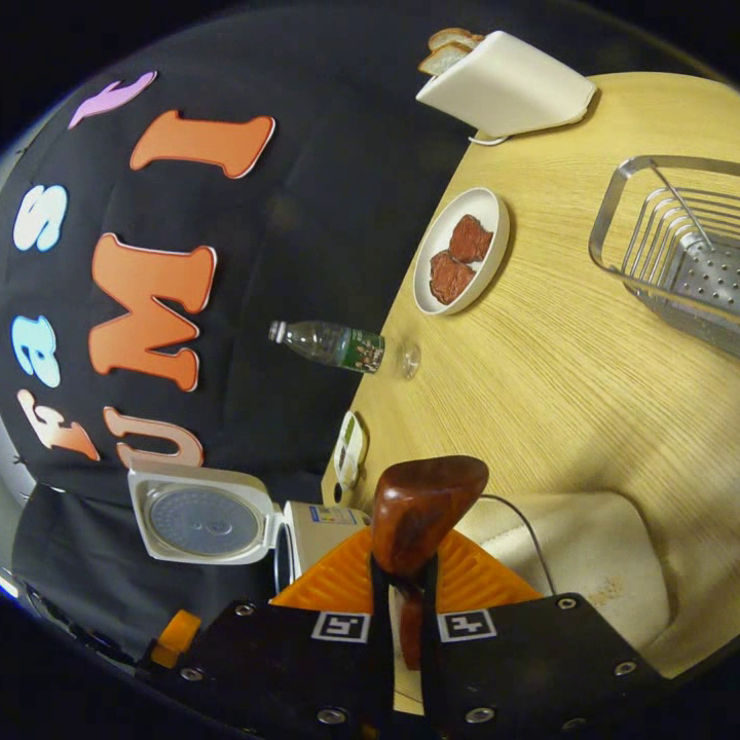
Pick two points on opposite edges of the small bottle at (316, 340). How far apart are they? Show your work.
Physical span ≈ 15.7 cm
Opposite edges: (269, 331), (383, 355)
Apparent span = √((383 − 269)² + (355 − 331)²) = 116 px
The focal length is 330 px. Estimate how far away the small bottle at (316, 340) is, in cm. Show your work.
Depth = focal length × physical span ÷ apparent span = 330 × 15.7 ÷ 116 = 44.7 cm
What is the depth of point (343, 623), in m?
0.061
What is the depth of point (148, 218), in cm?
42.1
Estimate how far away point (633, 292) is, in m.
0.181
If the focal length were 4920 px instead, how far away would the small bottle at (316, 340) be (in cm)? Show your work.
Depth = focal length × physical span ÷ apparent span = 4920 × 15.7 ÷ 116 = 665.9 cm
